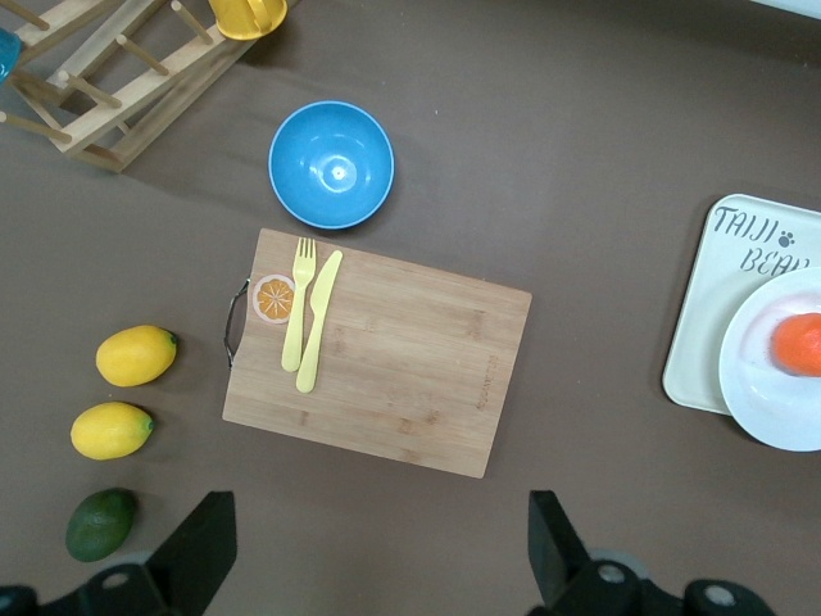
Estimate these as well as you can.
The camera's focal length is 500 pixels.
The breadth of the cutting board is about 323 mm.
